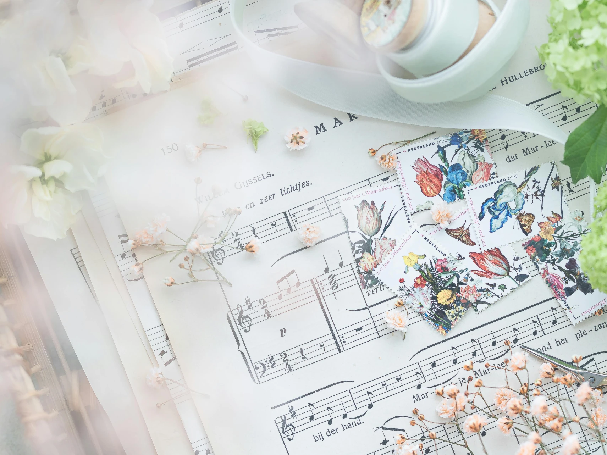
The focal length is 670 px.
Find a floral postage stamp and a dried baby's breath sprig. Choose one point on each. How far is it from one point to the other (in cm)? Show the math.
Floral postage stamp: pixel (480, 261), depth: about 27.6 cm
Dried baby's breath sprig: pixel (192, 245), depth: about 27.3 cm
Offset in the image plane: about 11.8 cm
Depth offset = 27.6 - 27.3 = 0.3 cm
Distance = sqrt(offset in the image plane^2 + depth offset^2) = sqrt(11.8^2 + 0.3^2) = 11.8 cm
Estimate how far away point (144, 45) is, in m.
0.266
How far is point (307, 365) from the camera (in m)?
0.279
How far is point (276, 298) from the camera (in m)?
0.280
